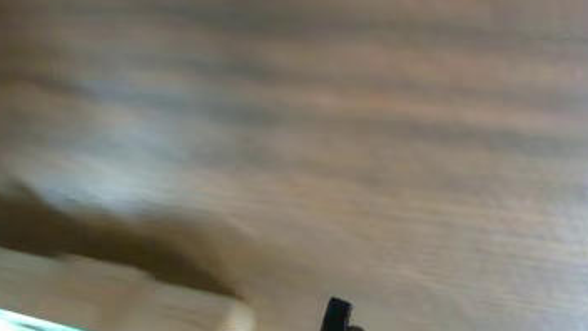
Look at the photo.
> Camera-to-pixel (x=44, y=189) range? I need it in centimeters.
15.9
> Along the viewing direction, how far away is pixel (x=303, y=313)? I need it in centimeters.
14.8
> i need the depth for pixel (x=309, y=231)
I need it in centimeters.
13.9
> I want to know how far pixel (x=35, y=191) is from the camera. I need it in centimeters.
16.0
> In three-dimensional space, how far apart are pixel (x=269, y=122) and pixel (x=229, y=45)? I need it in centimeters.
2.1
